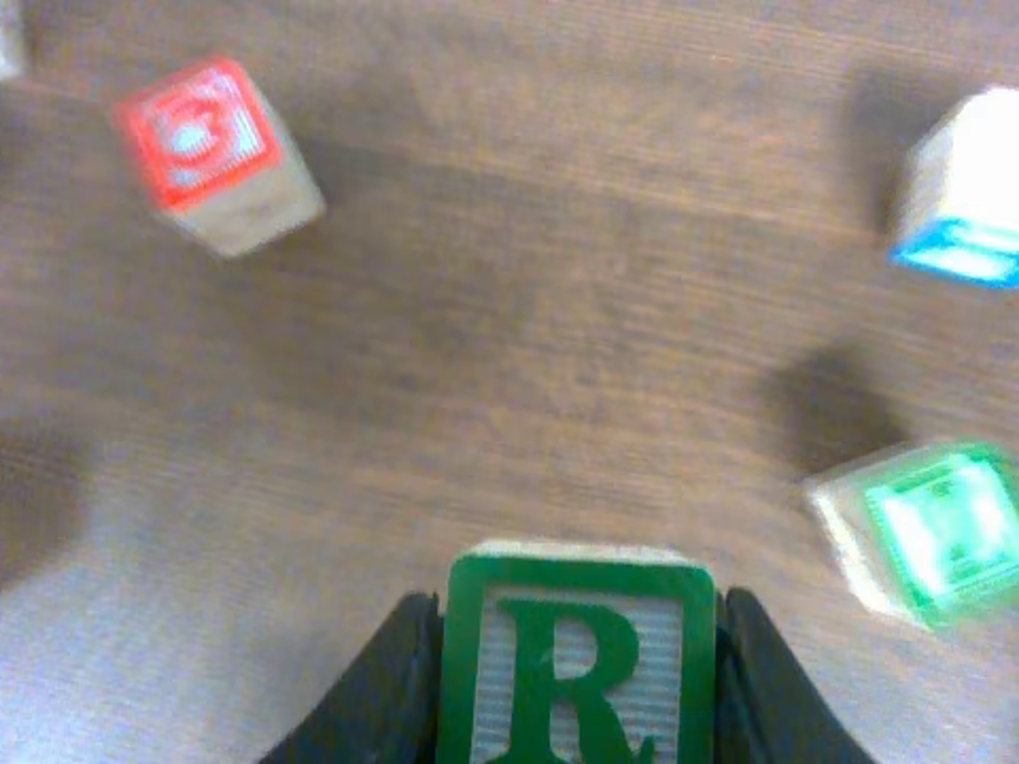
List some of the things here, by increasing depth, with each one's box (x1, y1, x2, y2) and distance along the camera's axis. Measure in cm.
green and white block: [437, 541, 718, 764]; 7.3 cm
wooden toy block: [121, 59, 325, 257]; 16.2 cm

